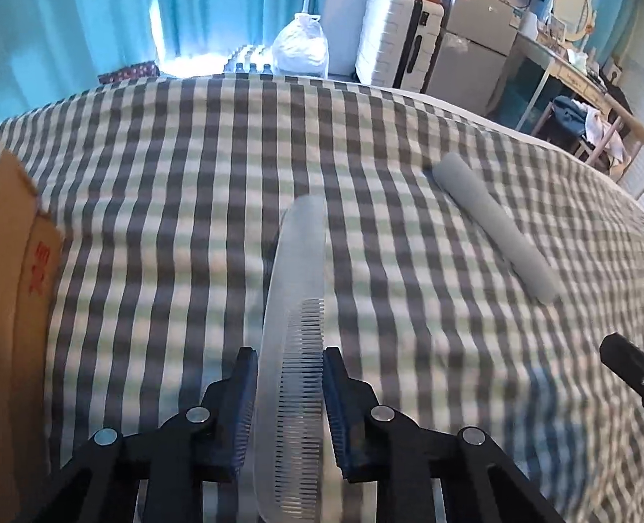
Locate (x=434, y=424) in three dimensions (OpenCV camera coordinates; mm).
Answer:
(56, 77, 126)

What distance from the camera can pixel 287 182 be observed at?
0.573ft

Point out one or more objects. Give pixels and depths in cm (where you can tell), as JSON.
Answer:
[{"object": "white foam tube", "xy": [493, 226], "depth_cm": 19.0}, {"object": "checked cloth", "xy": [179, 217], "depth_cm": 15.3}, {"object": "desk", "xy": [584, 72]}, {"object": "plastic bag", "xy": [302, 49], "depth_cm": 104.4}, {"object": "clear plastic comb", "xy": [294, 337]}, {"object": "white suitcase", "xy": [397, 49], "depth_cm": 116.2}]

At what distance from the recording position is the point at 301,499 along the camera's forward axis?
89 mm

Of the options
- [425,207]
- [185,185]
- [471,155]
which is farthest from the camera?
[471,155]

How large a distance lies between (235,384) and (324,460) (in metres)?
0.060

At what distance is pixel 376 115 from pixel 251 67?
4.149ft

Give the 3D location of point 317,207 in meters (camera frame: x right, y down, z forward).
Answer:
(-0.002, -0.030, 0.169)

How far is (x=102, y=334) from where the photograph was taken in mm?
118

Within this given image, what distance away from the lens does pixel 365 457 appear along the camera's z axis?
6.2 centimetres

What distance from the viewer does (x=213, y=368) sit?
12.3 cm

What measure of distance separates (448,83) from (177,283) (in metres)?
1.670

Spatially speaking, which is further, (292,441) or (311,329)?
(311,329)

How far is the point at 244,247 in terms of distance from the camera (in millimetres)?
153

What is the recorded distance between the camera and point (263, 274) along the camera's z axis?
0.148 m

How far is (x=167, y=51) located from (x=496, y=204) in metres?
1.994

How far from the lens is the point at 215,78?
0.190 metres

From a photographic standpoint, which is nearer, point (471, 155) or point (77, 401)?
point (77, 401)
